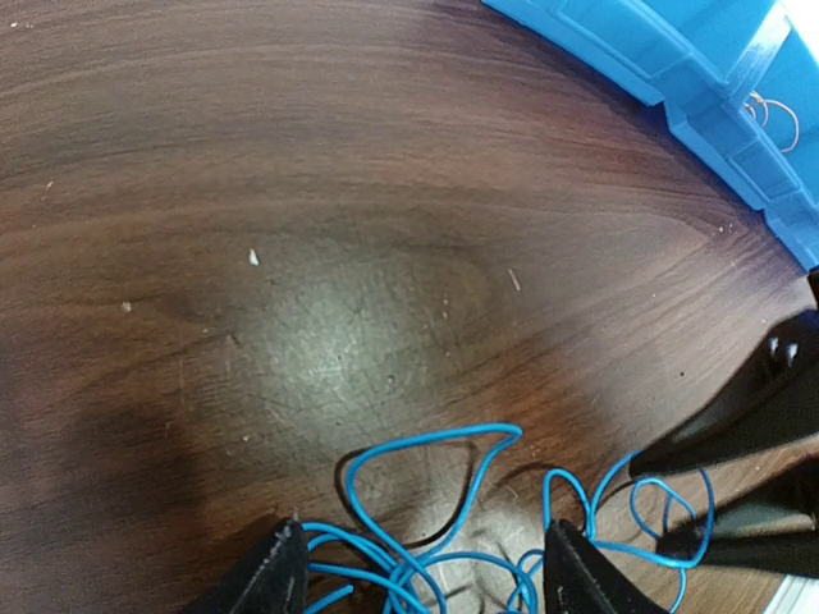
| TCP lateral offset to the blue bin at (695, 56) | Right by 143 millimeters |
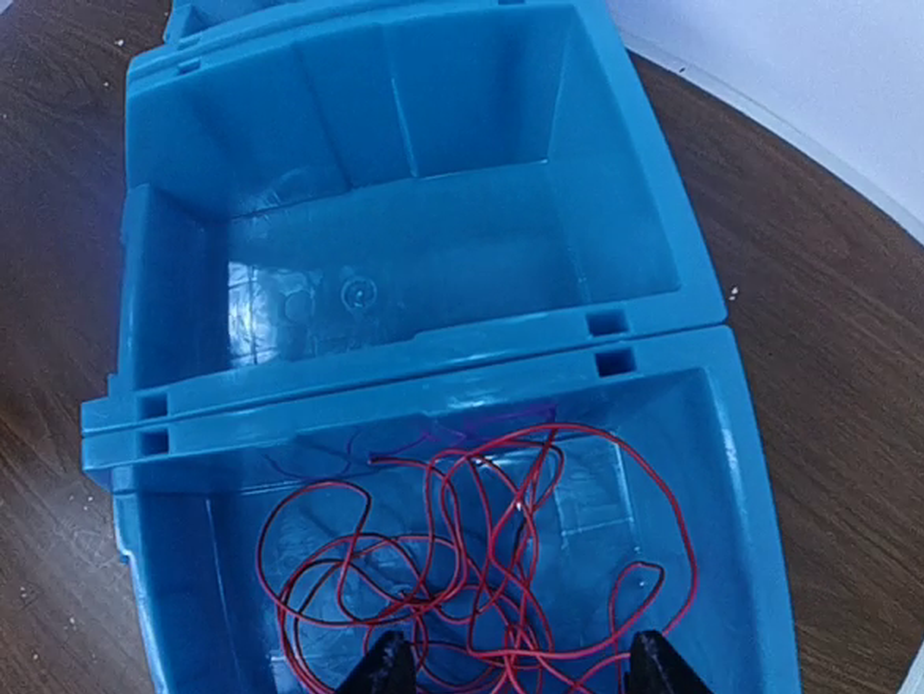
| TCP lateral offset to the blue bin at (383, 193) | Left by 72 millimeters |
